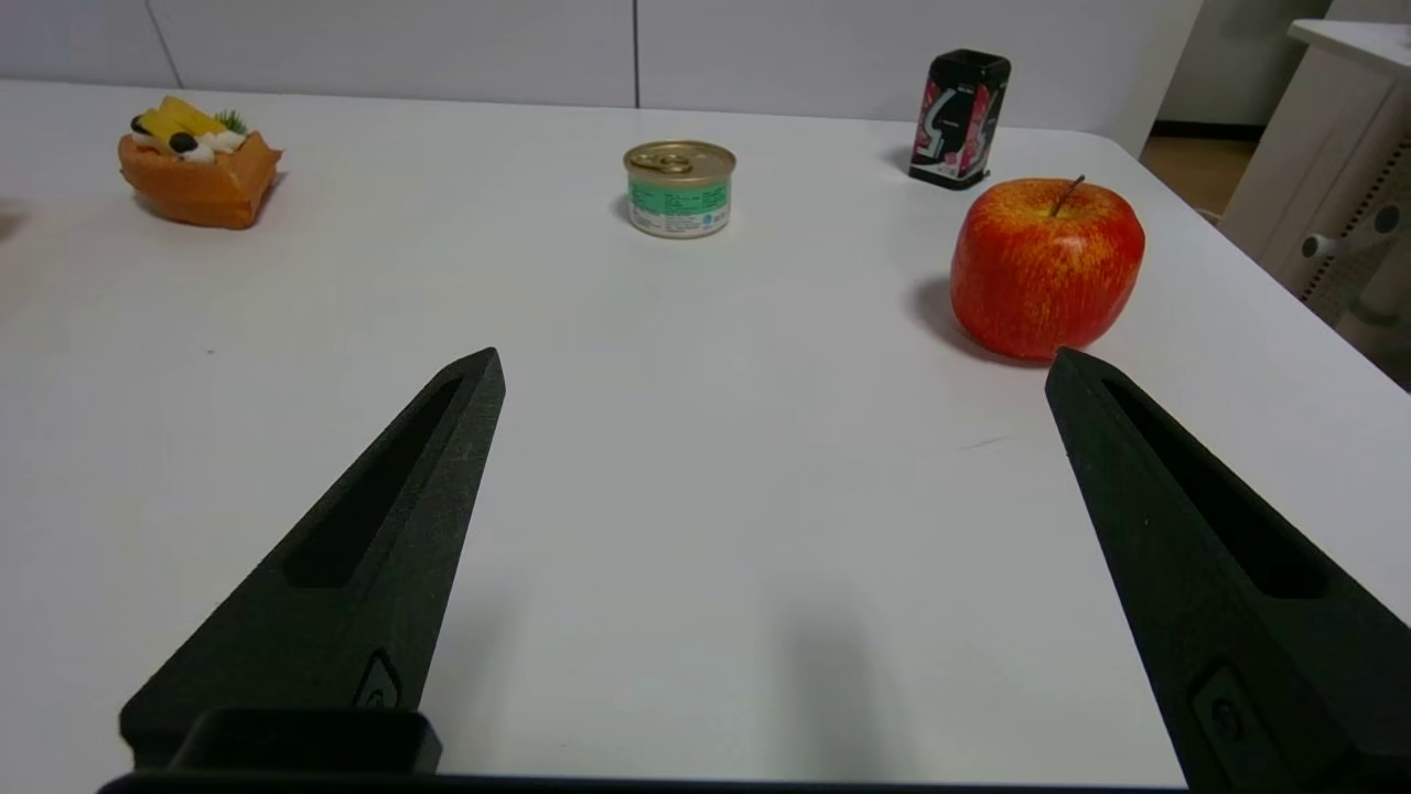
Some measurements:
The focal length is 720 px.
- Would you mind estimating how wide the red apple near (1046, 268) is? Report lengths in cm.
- ~7.4 cm
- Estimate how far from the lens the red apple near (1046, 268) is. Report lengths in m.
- ~0.289 m
